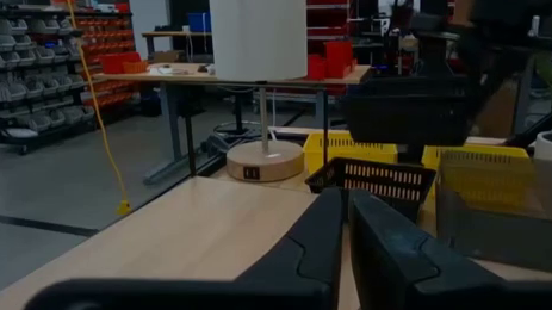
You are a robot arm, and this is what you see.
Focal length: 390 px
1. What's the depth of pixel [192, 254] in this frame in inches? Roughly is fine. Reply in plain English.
It's 16 inches away.
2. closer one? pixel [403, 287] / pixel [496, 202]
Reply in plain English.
Looks like pixel [403, 287].
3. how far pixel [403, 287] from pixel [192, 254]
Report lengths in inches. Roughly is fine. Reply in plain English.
Approximately 14 inches.
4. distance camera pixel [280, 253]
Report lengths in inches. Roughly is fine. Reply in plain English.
That's 3 inches.
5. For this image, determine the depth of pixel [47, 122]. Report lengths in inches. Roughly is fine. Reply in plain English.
About 138 inches from the camera.
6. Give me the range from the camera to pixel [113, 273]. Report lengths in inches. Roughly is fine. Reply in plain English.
Its depth is about 15 inches.
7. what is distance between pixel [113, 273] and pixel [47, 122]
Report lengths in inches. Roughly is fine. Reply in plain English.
About 143 inches apart.
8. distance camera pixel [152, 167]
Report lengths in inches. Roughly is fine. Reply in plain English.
I'd say 114 inches.
